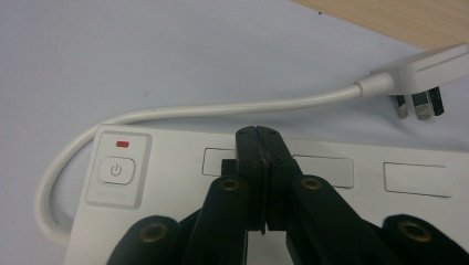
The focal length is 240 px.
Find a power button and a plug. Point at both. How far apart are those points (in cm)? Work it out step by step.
Power button: at (117, 168), depth ≈ 12.2 cm
Plug: at (428, 69), depth ≈ 11.6 cm
Gap in the image plane ≈ 16.1 cm
Depth gap = 12.2 − 11.6 = 0.6 cm
Distance = √(gap in the image plane² + depth gap²) = √(16.1² + 0.6²) = 16.1 cm
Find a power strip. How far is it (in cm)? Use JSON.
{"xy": [154, 168], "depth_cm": 12.2}
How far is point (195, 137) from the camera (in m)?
0.125
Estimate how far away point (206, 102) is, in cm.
15.8
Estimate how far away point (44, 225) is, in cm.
13.3
